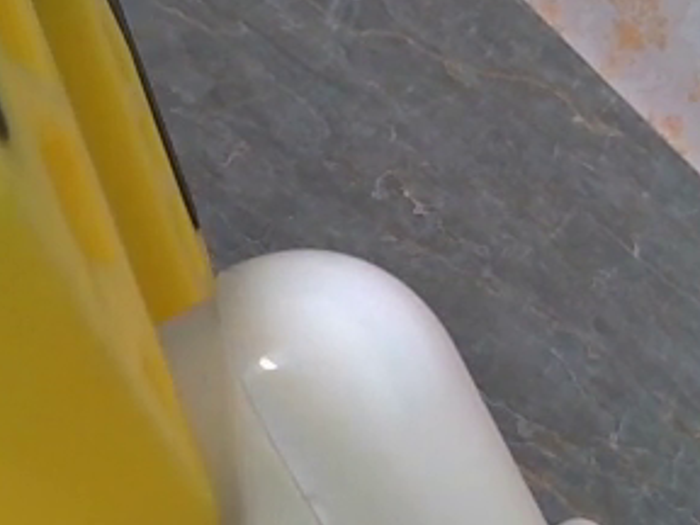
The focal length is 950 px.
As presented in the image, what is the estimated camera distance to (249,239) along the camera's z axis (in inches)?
19.61

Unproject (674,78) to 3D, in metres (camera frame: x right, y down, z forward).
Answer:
(0.230, -0.130, 0.668)

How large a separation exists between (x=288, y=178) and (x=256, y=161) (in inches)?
0.81

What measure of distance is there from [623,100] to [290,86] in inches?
9.78

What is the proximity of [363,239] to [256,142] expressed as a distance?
0.088 m

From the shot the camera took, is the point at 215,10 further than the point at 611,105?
No

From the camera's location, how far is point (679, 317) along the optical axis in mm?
545

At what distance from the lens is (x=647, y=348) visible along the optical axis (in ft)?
1.715

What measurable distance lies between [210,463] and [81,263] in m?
0.022

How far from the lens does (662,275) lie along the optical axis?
564 mm

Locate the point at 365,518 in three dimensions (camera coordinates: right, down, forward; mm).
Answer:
(1, 19, 72)

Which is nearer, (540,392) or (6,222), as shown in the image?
(6,222)

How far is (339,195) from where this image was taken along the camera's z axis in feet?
1.759

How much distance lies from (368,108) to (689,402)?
0.842ft

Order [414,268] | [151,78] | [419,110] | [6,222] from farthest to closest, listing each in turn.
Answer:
[419,110] → [151,78] → [414,268] → [6,222]

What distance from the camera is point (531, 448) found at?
1.503 ft

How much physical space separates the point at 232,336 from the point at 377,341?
11 millimetres

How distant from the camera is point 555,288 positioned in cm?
53.4

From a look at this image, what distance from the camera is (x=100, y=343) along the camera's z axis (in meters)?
0.056

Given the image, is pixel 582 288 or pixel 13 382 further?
pixel 582 288

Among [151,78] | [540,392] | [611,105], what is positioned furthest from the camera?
[611,105]

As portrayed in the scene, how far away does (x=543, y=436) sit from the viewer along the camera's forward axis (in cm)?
46.6

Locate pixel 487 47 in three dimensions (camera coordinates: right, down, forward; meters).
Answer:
(0.098, -0.153, 0.675)
